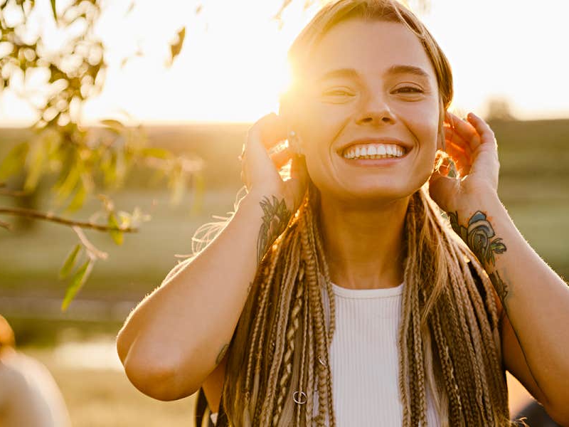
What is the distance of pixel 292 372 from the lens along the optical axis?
2.17m

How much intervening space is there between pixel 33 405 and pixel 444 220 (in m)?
3.96

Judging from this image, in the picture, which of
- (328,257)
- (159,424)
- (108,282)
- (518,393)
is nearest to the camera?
(328,257)

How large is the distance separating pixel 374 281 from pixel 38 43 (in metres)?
1.23

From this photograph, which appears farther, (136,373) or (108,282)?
(108,282)

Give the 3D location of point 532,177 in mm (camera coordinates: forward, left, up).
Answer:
(36504, -10841, 1571)

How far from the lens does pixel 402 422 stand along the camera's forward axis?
210 centimetres

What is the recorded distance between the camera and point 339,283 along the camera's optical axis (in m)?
2.32

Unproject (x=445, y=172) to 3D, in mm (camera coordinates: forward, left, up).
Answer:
(2511, -485, 123)

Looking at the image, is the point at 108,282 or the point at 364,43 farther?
the point at 108,282

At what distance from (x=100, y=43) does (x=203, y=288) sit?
3.09ft

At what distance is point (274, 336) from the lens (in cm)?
218

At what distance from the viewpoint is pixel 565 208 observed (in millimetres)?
30540

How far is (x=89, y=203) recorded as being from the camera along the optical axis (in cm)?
3577

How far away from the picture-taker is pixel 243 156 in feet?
8.02

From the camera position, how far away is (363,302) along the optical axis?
2.27 m

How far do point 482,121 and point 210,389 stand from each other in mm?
1137

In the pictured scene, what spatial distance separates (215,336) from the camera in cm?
204

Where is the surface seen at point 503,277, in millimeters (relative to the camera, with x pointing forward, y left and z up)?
(2155, -565, -164)

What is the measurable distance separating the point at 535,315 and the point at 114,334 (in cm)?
1393

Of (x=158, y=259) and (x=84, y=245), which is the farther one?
(x=158, y=259)

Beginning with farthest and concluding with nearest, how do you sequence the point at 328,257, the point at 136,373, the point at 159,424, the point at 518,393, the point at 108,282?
the point at 108,282 → the point at 159,424 → the point at 518,393 → the point at 328,257 → the point at 136,373

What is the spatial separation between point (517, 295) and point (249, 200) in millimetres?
738
